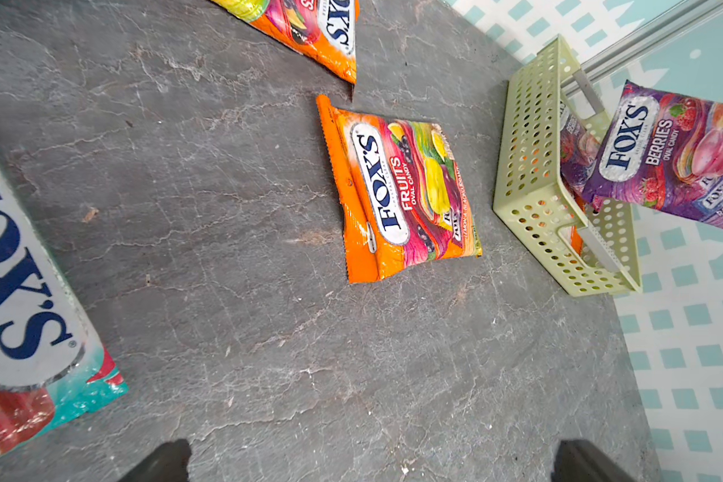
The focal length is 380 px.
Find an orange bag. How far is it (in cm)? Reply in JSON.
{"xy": [409, 222], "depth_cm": 31.4}
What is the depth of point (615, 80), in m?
0.731
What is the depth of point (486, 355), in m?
0.365
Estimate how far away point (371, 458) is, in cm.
25.2
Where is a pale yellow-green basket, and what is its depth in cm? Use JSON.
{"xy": [534, 205], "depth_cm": 41.0}
